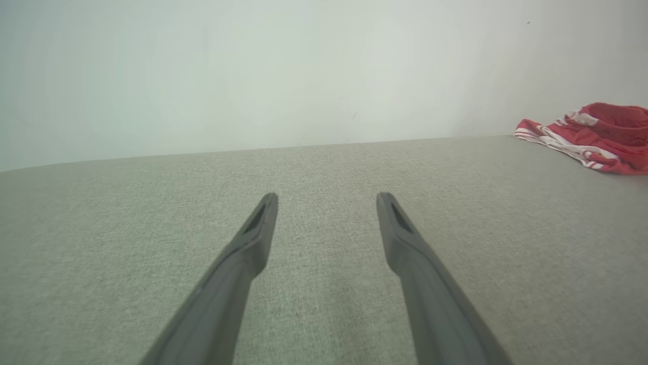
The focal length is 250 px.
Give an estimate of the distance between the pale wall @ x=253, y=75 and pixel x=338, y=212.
Around 36.9 centimetres.
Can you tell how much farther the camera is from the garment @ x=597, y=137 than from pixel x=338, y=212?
Around 15.3 centimetres.
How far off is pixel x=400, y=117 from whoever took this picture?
Around 57.6 centimetres.
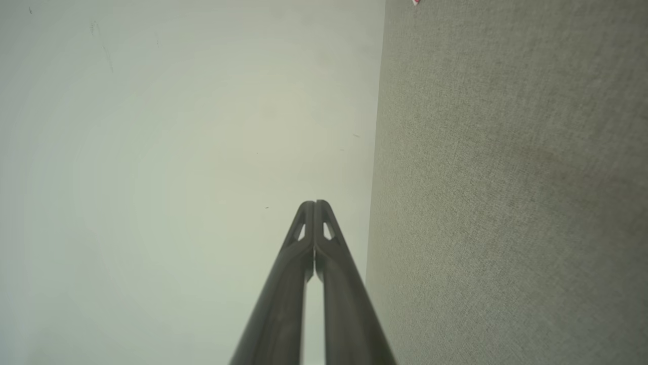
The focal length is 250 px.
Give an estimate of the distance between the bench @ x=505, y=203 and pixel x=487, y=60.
Around 9.5 centimetres.
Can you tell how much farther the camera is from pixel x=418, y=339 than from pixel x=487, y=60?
Around 12.8 centimetres.
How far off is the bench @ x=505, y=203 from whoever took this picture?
Around 15.6 centimetres.
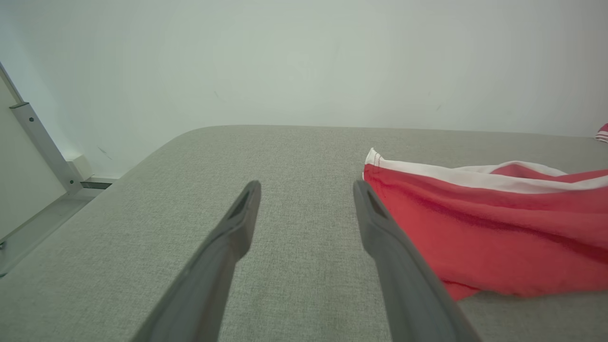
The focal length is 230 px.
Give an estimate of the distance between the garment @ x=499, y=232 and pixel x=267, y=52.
Around 59.3 centimetres.
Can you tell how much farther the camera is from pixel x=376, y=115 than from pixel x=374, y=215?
Around 54.3 centimetres.
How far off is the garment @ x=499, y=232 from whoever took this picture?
Around 20.7 centimetres.
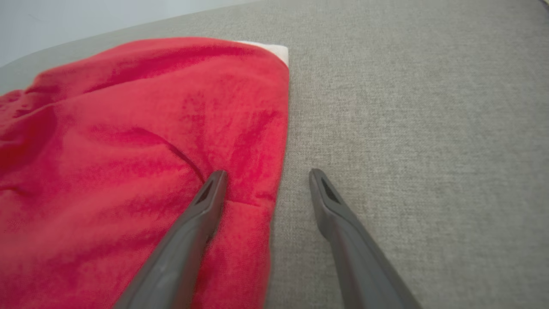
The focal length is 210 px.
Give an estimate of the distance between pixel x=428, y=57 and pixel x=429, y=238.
Around 11.8 centimetres.
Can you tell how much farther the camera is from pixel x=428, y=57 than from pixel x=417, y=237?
Around 4.6 centimetres.
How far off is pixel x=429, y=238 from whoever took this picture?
Around 8.7 centimetres.
